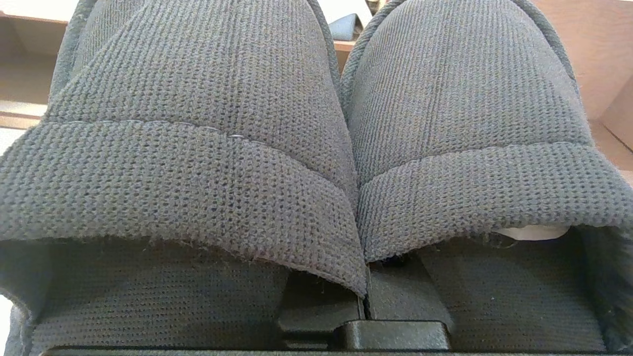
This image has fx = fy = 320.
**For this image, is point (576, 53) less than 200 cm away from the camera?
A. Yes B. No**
A

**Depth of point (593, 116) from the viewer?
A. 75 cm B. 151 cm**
B

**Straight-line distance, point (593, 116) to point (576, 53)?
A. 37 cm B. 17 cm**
A

